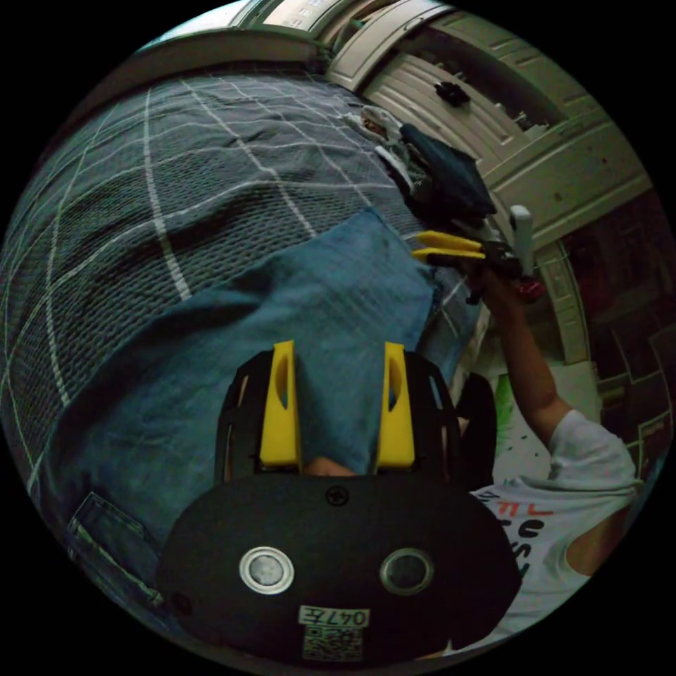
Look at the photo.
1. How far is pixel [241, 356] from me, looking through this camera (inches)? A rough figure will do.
9 in
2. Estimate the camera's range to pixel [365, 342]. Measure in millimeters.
319 mm
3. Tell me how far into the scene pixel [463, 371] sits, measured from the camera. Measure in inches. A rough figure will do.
21 in
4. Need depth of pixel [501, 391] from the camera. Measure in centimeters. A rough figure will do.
168 cm
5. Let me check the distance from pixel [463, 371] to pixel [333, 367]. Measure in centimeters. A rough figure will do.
48 cm
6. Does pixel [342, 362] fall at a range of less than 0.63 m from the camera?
yes
